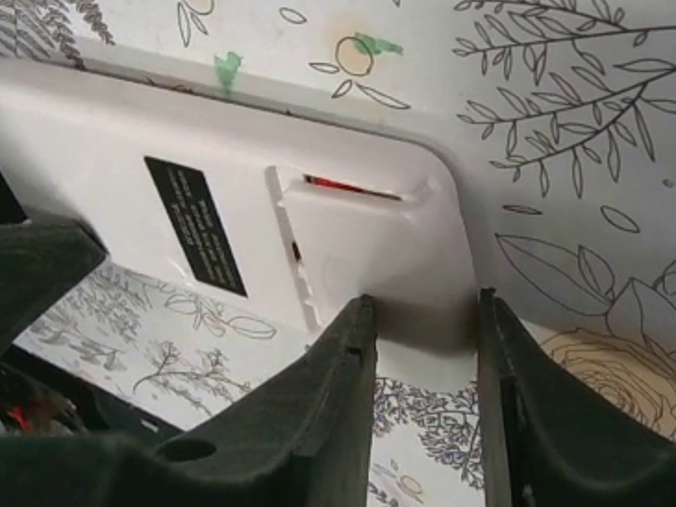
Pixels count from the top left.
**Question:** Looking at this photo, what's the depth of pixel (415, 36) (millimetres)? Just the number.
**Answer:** 124

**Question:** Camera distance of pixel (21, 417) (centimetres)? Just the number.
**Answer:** 41.1

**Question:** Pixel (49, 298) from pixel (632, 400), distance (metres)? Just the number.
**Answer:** 0.142

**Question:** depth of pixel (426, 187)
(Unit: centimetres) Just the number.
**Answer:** 13.1

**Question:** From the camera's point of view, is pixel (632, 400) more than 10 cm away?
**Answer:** Yes.

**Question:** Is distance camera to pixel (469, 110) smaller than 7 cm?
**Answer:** No.

